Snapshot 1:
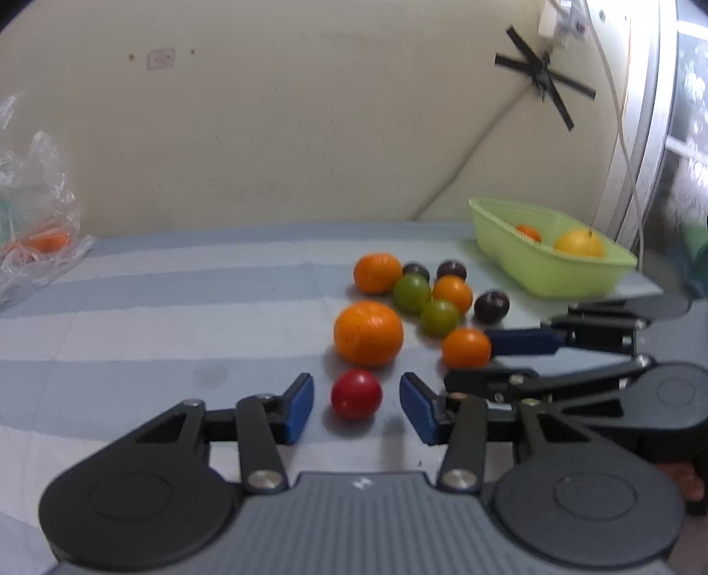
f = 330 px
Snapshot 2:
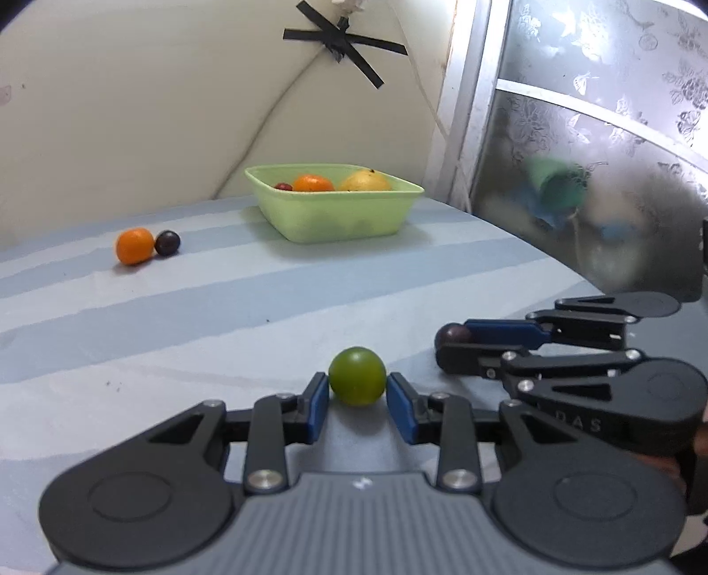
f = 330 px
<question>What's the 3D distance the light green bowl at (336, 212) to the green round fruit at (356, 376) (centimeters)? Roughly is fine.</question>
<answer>19 centimetres.</answer>
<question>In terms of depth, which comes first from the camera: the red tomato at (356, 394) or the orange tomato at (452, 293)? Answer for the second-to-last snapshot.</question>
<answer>The red tomato.</answer>
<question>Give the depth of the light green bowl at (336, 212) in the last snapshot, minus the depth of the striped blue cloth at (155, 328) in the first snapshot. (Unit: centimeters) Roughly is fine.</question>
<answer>9 centimetres.</answer>
